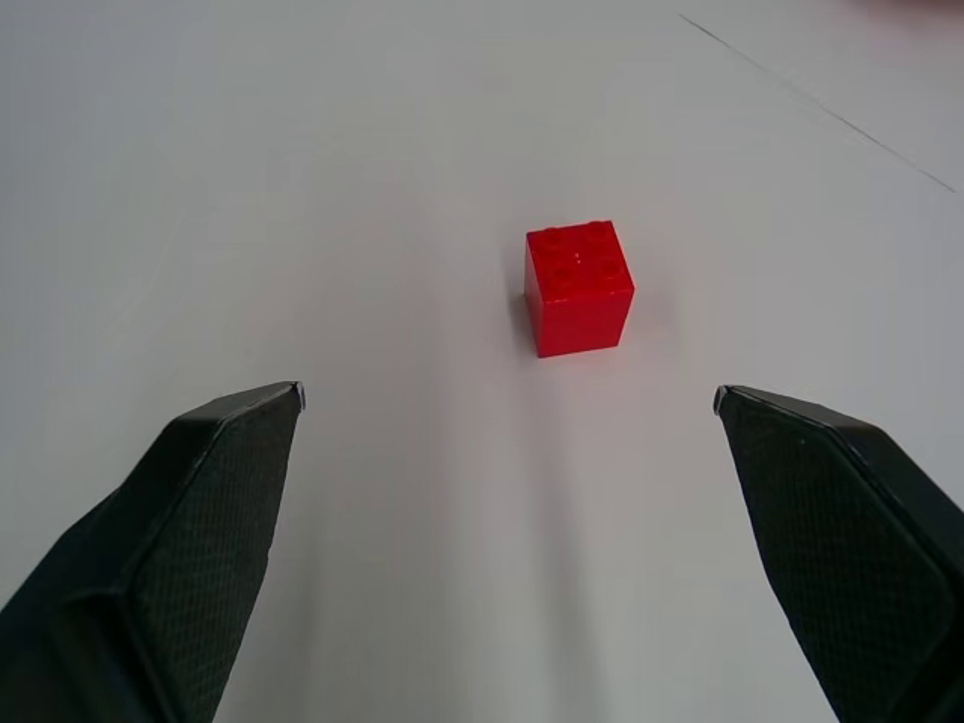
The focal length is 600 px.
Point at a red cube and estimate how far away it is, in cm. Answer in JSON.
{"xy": [580, 288], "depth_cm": 19.2}
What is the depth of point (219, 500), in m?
0.07
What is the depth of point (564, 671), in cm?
17.2
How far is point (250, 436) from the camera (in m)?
0.08
